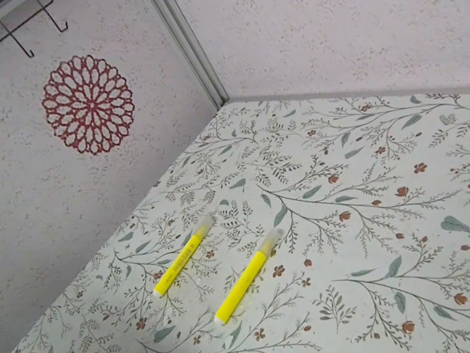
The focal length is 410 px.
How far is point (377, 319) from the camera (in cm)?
40.8
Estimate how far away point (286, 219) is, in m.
0.569
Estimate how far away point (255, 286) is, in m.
0.511
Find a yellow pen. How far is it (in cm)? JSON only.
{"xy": [200, 230], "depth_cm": 62.7}
